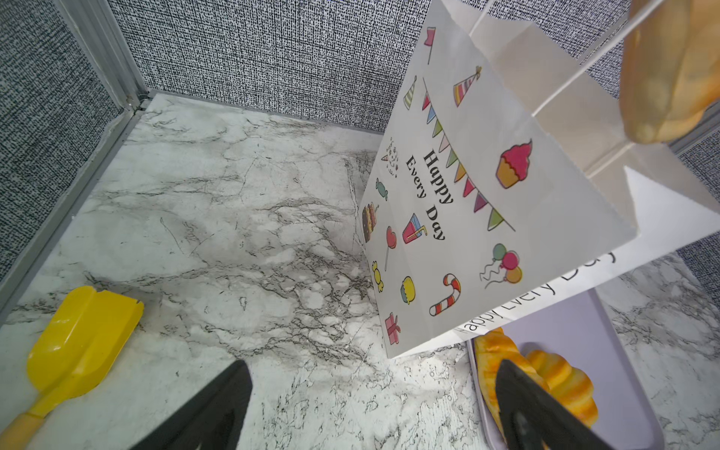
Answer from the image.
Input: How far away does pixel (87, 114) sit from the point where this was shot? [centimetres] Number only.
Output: 39.5
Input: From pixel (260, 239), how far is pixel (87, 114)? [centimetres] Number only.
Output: 34.8
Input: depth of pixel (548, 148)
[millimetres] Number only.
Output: 118
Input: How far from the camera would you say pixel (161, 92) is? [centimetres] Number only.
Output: 46.0
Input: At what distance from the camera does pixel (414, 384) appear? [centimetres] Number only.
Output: 30.3
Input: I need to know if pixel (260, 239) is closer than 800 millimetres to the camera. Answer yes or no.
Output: Yes.
